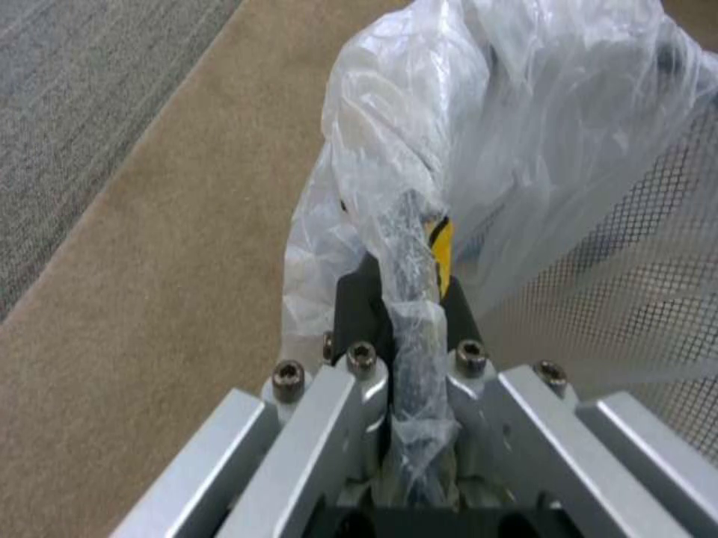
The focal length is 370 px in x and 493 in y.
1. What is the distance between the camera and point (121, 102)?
Around 50.3 centimetres.
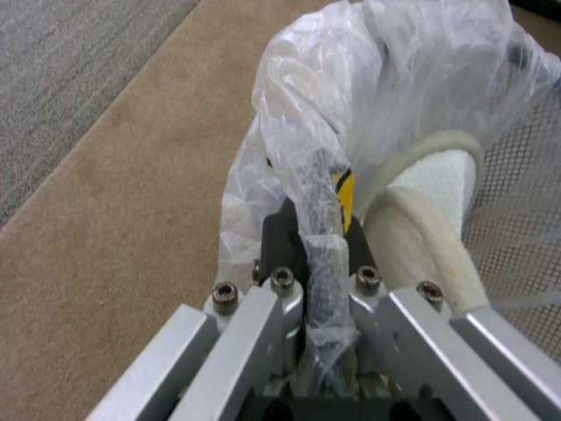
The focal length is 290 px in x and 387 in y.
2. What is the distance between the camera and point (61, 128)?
Around 46.7 centimetres.
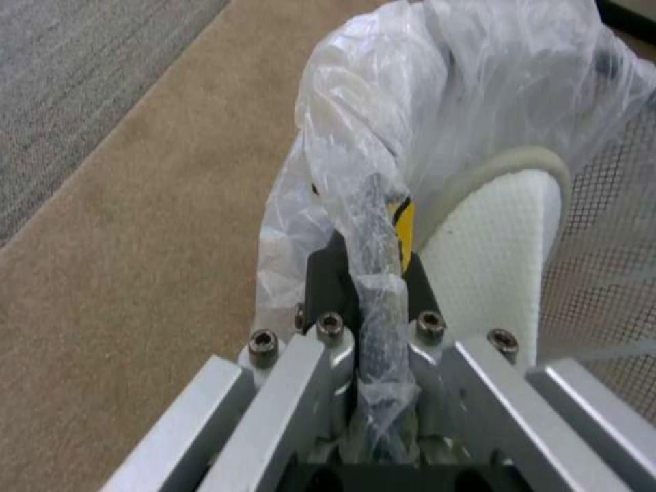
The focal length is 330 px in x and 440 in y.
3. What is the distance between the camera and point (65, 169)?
Around 44.2 centimetres.
